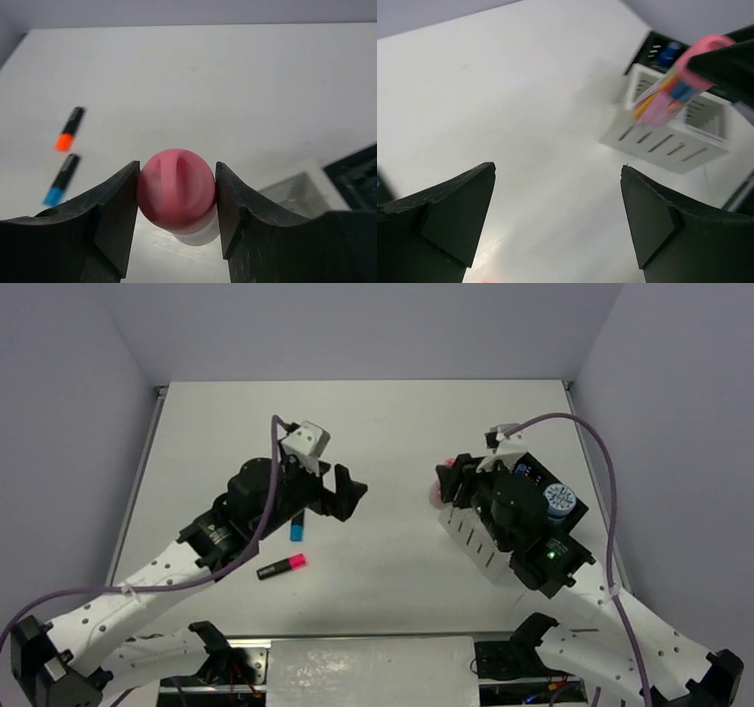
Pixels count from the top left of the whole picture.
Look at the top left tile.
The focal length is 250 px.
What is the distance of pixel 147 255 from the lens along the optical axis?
38.4cm

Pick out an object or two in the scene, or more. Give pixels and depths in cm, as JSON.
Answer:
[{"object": "pink-capped tube", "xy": [176, 188], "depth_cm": 11.6}, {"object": "orange highlighter", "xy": [71, 128], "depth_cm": 52.4}]

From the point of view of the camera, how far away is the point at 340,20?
0.521m

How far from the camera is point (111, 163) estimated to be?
1.568ft

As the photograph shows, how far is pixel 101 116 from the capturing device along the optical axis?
539 millimetres

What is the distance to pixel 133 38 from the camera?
2.121 feet

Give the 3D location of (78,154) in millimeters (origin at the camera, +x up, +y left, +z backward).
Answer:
(-27, 220, -502)

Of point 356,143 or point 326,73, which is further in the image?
point 326,73

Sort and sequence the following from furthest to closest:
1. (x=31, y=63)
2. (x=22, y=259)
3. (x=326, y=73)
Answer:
(x=31, y=63)
(x=326, y=73)
(x=22, y=259)

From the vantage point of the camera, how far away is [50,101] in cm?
59.6

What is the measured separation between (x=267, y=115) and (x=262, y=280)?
1.375 feet

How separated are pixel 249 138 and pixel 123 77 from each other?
32.9 cm

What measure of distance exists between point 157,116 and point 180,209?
0.404 m

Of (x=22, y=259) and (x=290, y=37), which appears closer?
(x=22, y=259)

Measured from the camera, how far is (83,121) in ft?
1.782

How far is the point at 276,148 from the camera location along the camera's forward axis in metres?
0.421

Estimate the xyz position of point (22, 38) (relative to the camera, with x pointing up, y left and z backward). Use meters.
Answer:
(0.337, 0.544, -0.808)

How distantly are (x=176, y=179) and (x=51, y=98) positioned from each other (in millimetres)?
595
